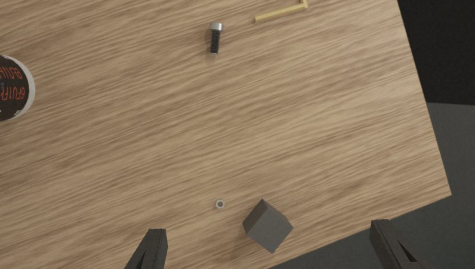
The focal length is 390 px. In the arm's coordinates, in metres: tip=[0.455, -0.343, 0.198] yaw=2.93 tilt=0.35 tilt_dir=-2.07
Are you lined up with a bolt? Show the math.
Bolt: at (215, 36)
Going straight down, the gripper lands at: (218, 135)
Offset right in the picture ≈ 0.002 m
Offset up in the picture ≈ 0.106 m
Picture right, in the arm's axes = (cos(yaw), sin(yaw)) = (cos(2.93), sin(2.93)) = (-0.978, 0.210)
Picture up, in the arm's axes = (-sin(yaw), cos(yaw)) = (-0.210, -0.978)
Move = offset right · picture right + offset up · picture up = 0.002 · (-0.978, 0.210) + 0.106 · (-0.210, -0.978) = (-0.024, -0.103) m
Target = tip + move = (0.455, -0.343) + (-0.024, -0.103) = (0.431, -0.446) m
Length of the move = √((-0.024)² + (-0.103)²) = 0.106 m
Lined up (within 0.02 m)? 0.106 ≥ 0.02, so no
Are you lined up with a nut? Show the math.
Nut: at (220, 205)
Going straight down, the gripper lands at: (218, 135)
Offset right in the picture ≈ 0.000 m
Offset up in the picture ≈ -0.080 m
Picture right, in the arm's axes = (cos(yaw), sin(yaw)) = (cos(2.93), sin(2.93)) = (-0.978, 0.210)
Picture up, in the arm's axes = (-sin(yaw), cos(yaw)) = (-0.210, -0.978)
Move = offset right · picture right + offset up · picture up = 0.000 · (-0.978, 0.210) + (-0.080) · (-0.210, -0.978) = (0.017, 0.078) m
Target = tip + move = (0.455, -0.343) + (0.017, 0.078) = (0.472, -0.265) m
Length of the move = √(0.017² + 0.078²) = 0.080 m
Lined up (within 0.02 m)? 0.080 ≥ 0.02, so no
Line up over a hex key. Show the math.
Hex key: at (282, 11)
Going straight down, the gripper lands at: (218, 135)
Offset right in the picture ≈ 0.074 m
Offset up in the picture ≈ 0.131 m
Picture right, in the arm's axes = (cos(yaw), sin(yaw)) = (cos(2.93), sin(2.93)) = (-0.978, 0.210)
Picture up, in the arm's axes = (-sin(yaw), cos(yaw)) = (-0.210, -0.978)
Move = offset right · picture right + offset up · picture up = 0.074 · (-0.978, 0.210) + 0.131 · (-0.210, -0.978) = (-0.100, -0.113) m
Target = tip + move = (0.455, -0.343) + (-0.100, -0.113) = (0.355, -0.456) m
Length of the move = √((-0.100)² + (-0.113)²) = 0.151 m
Lined up before the move (within 0.02 m)? 0.151 ≥ 0.02, so no
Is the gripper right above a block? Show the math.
Block: at (267, 226)
Going straight down, the gripper lands at: (218, 135)
Offset right in the picture ≈ 0.046 m
Offset up in the picture ≈ -0.095 m
Picture right, in the arm's axes = (cos(yaw), sin(yaw)) = (cos(2.93), sin(2.93)) = (-0.978, 0.210)
Picture up, in the arm's axes = (-sin(yaw), cos(yaw)) = (-0.210, -0.978)
Move = offset right · picture right + offset up · picture up = 0.046 · (-0.978, 0.210) + (-0.095) · (-0.210, -0.978) = (-0.025, 0.103) m
Target = tip + move = (0.455, -0.343) + (-0.025, 0.103) = (0.430, -0.240) m
Length of the move = √((-0.025)² + 0.103²) = 0.106 m
Lined up (within 0.02 m)? 0.106 ≥ 0.02, so no
